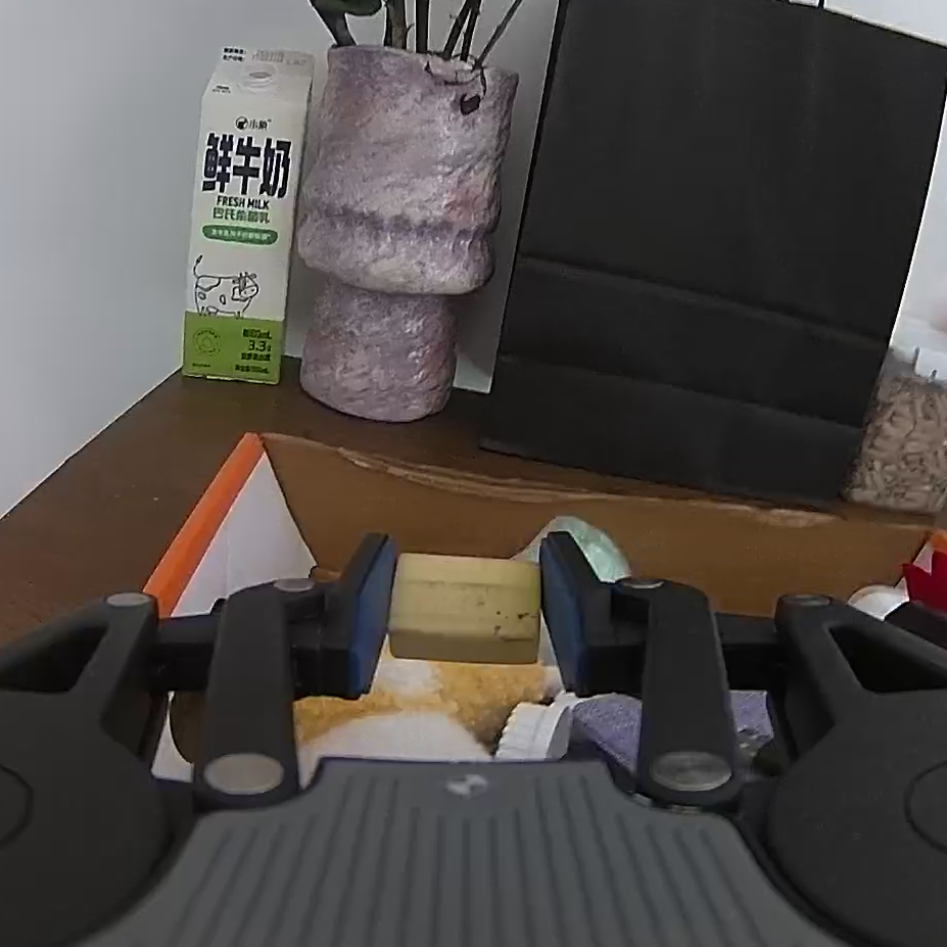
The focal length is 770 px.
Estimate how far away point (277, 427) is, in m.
0.482
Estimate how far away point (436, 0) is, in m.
0.426
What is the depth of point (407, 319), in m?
0.495
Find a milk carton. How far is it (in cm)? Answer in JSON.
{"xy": [246, 179], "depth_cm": 48.4}
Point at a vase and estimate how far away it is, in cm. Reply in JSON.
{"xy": [399, 193], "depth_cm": 44.7}
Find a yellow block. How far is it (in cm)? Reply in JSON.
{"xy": [456, 608], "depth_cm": 13.0}
